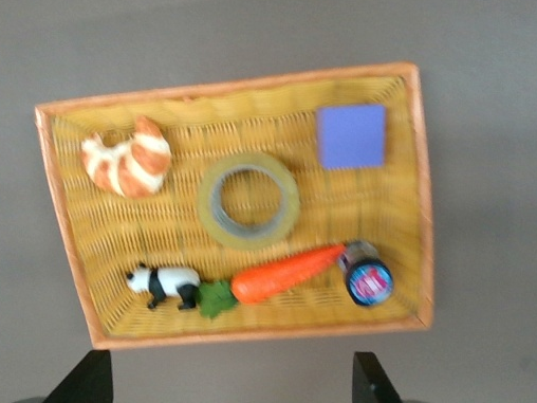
Operator: To blur out the croissant for privacy, which half of the image can stay sharp, right or left?
Options: left | right
Robot: right
Operator: In a left-right flipped copy of this image, is the gripper to the right or left of the croissant?
Options: right | left
Robot: left
Operator: Discarding the one that sits lower in the picture, which of the tape or the croissant is kept?
Options: the tape | the croissant
Robot: the croissant
